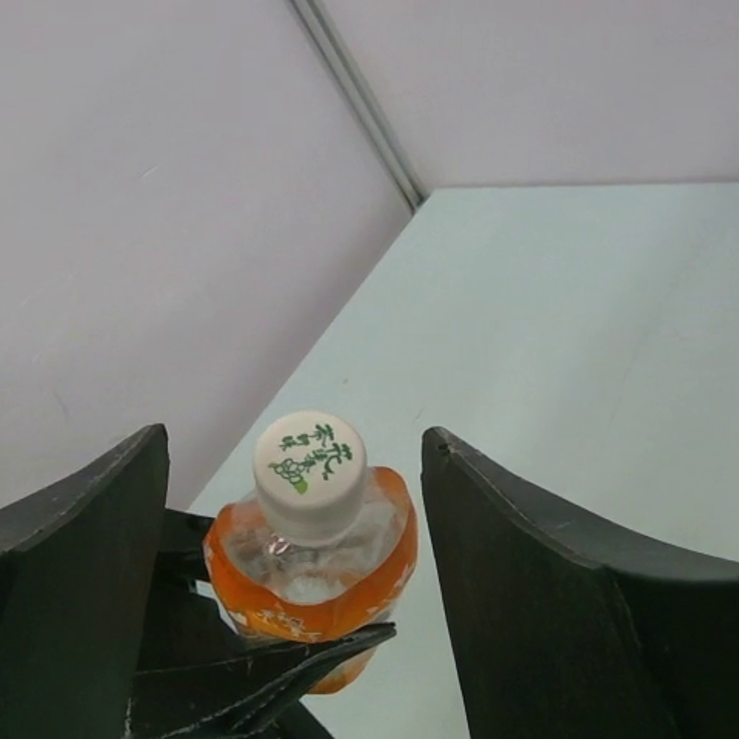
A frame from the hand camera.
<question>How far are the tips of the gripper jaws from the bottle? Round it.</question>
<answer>From the fingertips, the distance to the bottle comes to 4 centimetres.</answer>
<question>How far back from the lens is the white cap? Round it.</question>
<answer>The estimated depth of the white cap from the camera is 15 centimetres.</answer>
